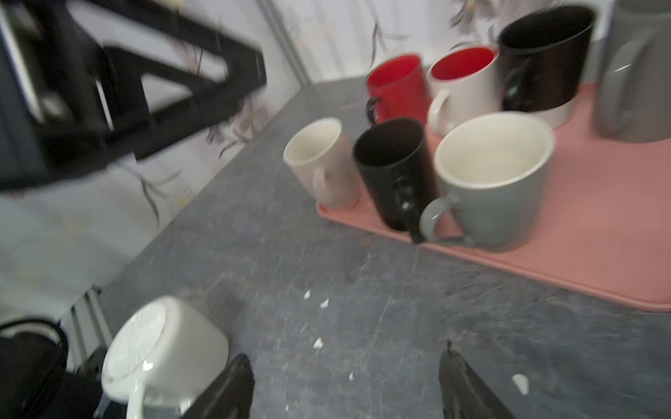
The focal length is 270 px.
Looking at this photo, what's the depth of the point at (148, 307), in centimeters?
approx. 30.5 cm
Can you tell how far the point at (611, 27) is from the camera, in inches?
approx. 9.2 in
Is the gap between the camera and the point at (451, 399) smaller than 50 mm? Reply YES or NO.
NO
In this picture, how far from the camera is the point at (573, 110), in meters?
approx. 0.313 m
